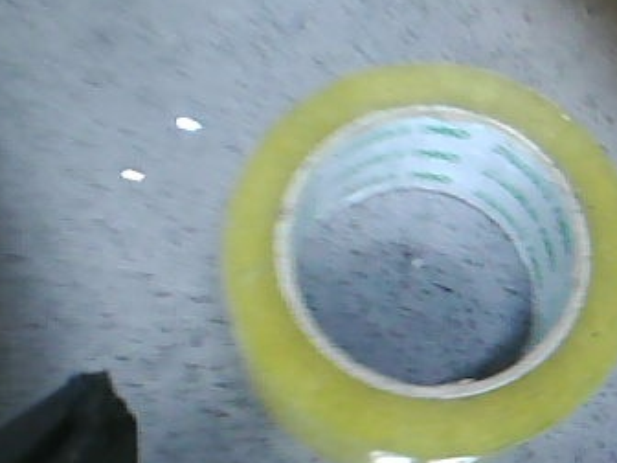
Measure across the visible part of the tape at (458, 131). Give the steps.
Physical size ≈ 10.4 cm
Opposite edges: (415, 64), (450, 456)
Size in the image = √((450 - 415)² + (456 - 64)²) = 394 px
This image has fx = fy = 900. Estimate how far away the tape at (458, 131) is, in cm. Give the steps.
Distance from the camera = focal length · physical size / size in the image = 900 · 10.4 / 394 = 23.8 cm
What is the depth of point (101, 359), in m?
0.254
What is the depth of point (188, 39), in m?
0.292
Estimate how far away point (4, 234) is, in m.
0.263
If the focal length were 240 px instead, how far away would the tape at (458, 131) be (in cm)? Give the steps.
Distance from the camera = focal length · physical size / size in the image = 240 · 10.4 / 394 = 6.3 cm
